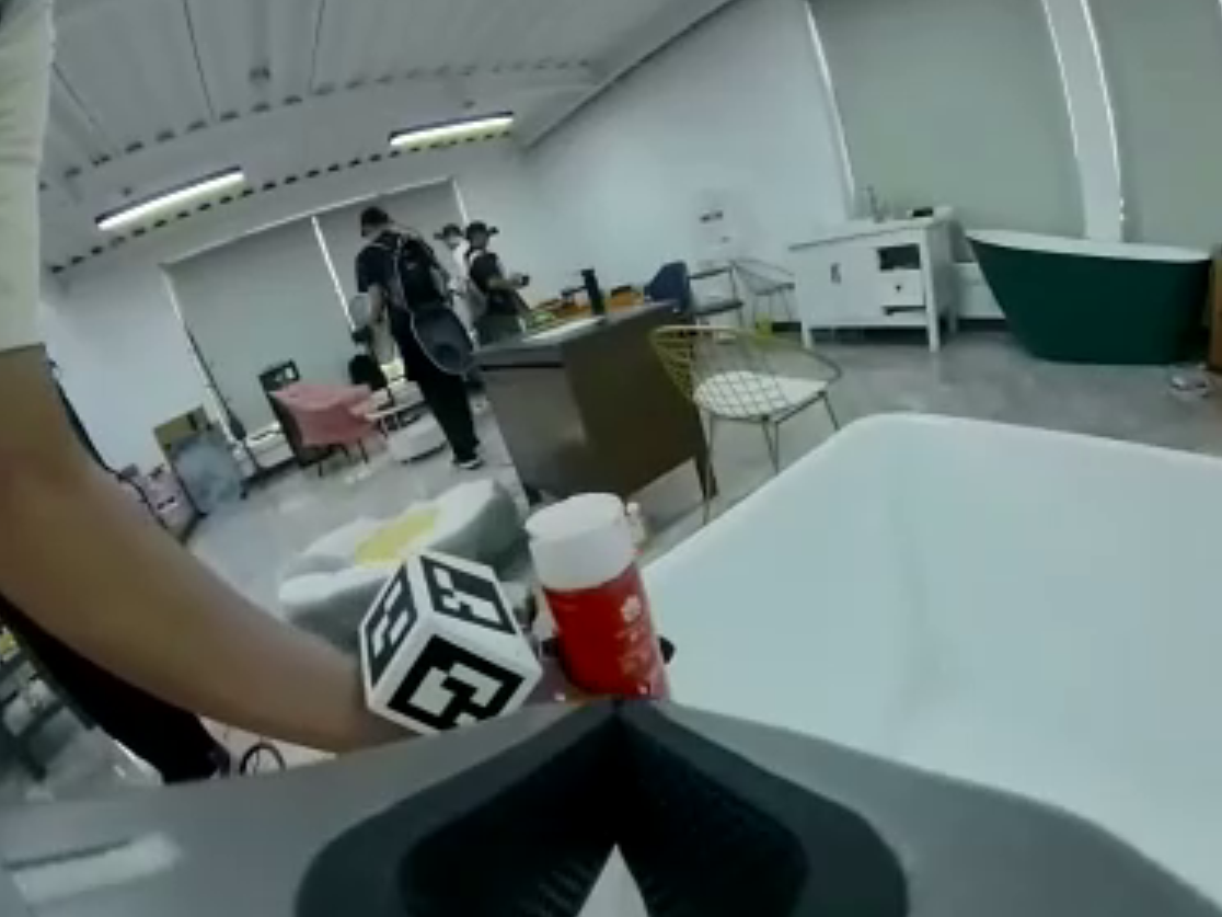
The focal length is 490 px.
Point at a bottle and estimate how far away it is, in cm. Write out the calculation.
Pixel: (586, 560)
Edge pixels: (552, 614), (644, 591)
Size in pixels = sqrt((644 - 552)^2 + (614 - 591)^2) = 95 px
True size: about 5.3 cm
Distance from the camera = focal length * true size / size in pixels = 490 * 5.3 / 95 = 27.3 cm
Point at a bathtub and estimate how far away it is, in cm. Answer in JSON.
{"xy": [1059, 297], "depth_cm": 178.0}
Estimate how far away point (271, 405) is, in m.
4.512
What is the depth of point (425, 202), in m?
4.665
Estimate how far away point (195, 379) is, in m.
4.014
